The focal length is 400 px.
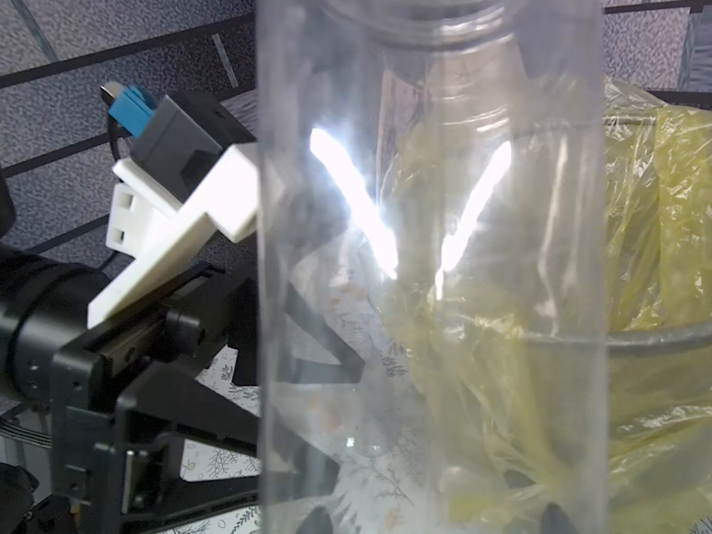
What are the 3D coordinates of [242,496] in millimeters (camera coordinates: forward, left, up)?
(173, 46, -90)

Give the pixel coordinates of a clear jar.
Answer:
(429,323)

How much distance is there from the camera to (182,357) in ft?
0.586

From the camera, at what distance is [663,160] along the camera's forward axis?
259 millimetres

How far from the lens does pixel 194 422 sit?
6.17 inches

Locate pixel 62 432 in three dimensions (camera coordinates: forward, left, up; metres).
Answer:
(0.153, 0.097, -0.053)

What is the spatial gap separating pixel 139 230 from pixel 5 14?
0.561 m

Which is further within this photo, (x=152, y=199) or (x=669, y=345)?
(x=152, y=199)

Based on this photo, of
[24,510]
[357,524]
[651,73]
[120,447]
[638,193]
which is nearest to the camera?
[357,524]

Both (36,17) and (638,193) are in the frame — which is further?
(36,17)

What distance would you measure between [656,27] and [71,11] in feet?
2.393

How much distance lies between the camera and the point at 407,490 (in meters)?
0.077

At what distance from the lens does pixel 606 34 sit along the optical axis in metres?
0.507

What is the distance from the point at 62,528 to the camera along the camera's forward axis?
47.3cm

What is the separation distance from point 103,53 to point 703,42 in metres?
0.763

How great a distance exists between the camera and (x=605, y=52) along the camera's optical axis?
515 millimetres

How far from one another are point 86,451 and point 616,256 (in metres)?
0.344

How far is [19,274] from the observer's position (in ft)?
0.656
